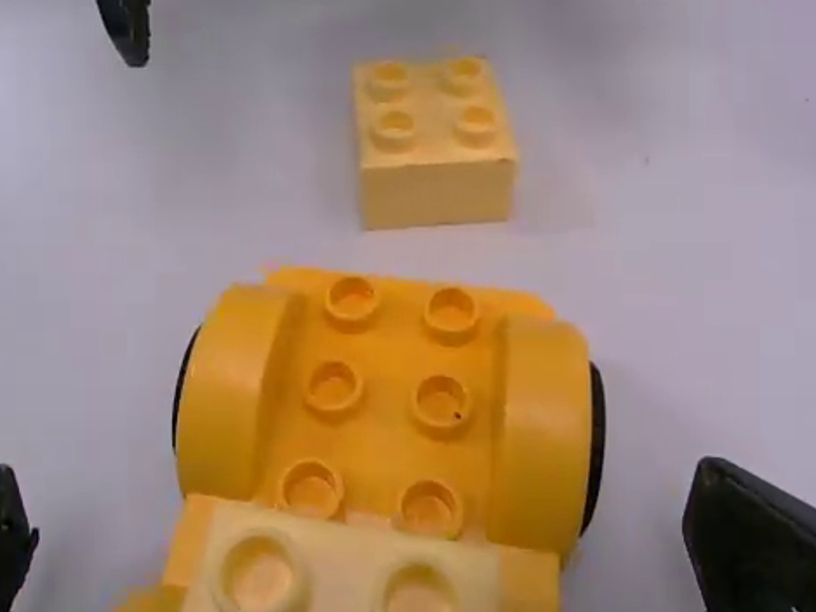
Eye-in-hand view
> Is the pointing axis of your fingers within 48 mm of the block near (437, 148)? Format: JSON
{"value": true}
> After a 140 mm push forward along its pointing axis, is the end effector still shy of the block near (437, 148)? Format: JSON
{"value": false}
